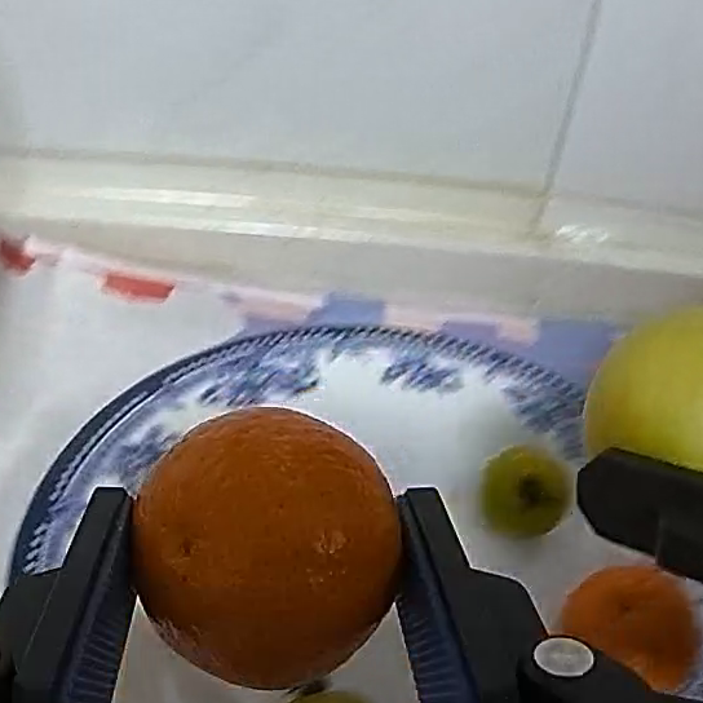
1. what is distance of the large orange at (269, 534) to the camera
Somewhere near 10.2 centimetres.
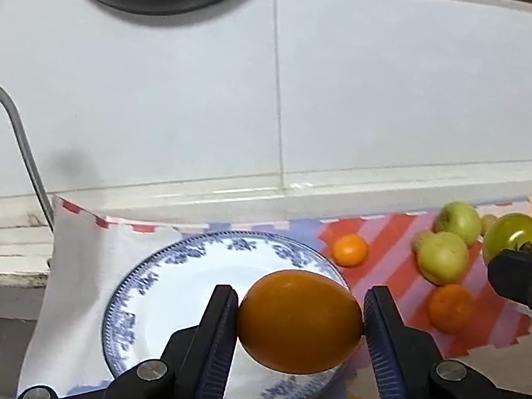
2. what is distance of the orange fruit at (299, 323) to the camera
Somewhere near 10.5 centimetres.
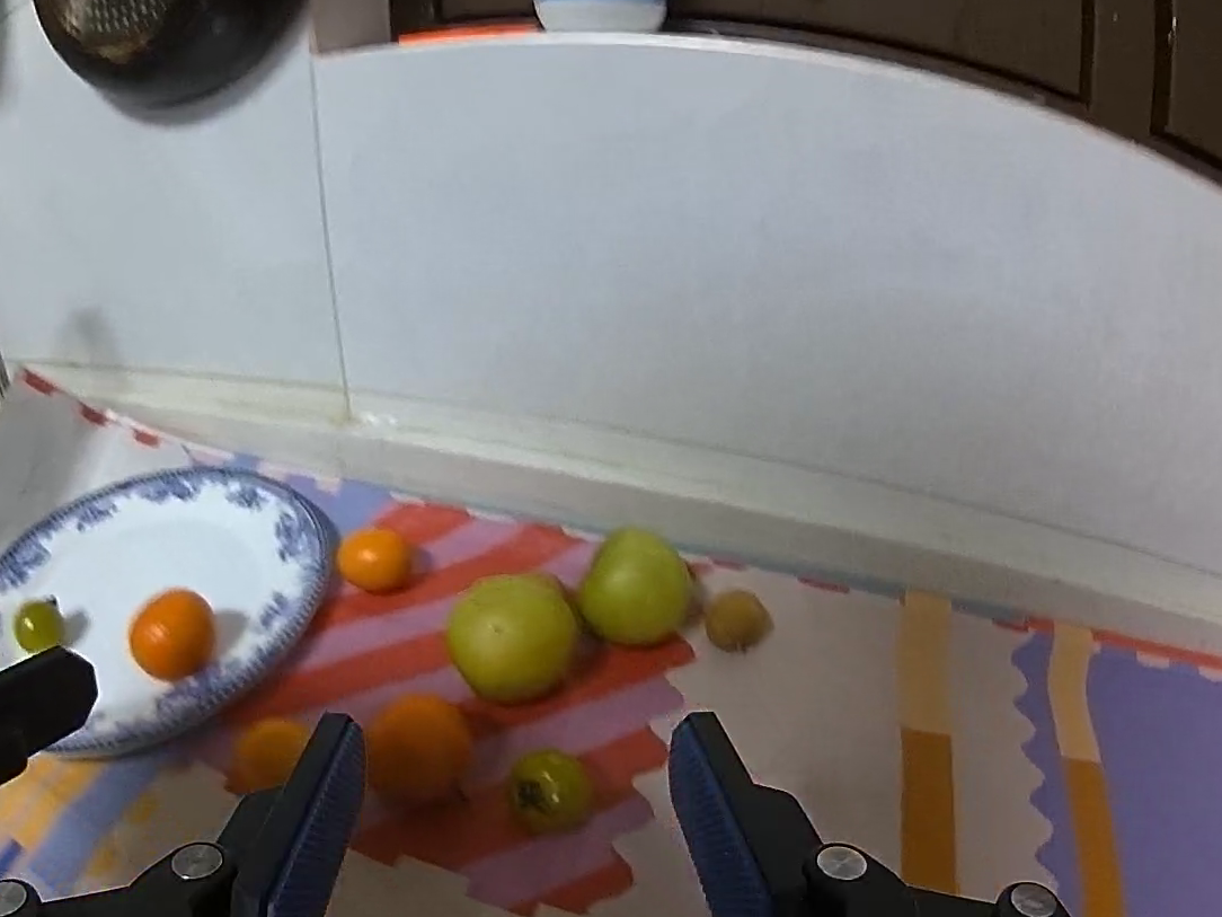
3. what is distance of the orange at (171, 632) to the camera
Somewhere near 26.8 centimetres.
